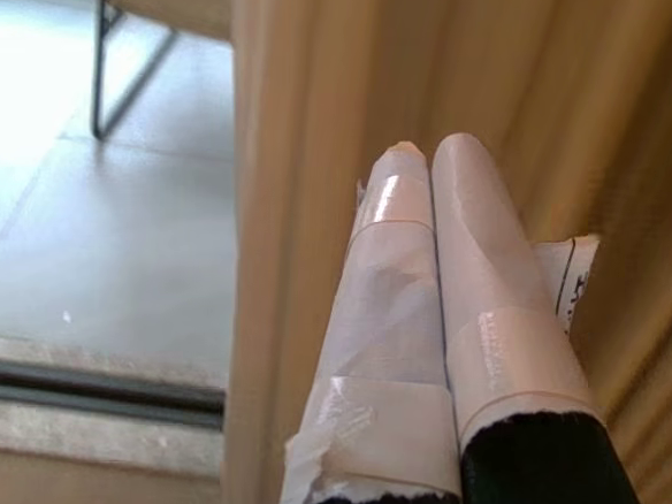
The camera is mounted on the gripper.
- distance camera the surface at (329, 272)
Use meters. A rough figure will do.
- Maybe 0.52 meters.
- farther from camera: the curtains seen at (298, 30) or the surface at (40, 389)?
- The surface at (40, 389) is more distant.
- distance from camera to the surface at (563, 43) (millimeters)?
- Estimated at 446 millimeters.
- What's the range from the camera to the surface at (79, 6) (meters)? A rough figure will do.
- That's 2.14 meters.
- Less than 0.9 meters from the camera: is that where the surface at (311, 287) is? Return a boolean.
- True
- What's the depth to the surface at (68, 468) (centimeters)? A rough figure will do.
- Depth: 125 centimeters.
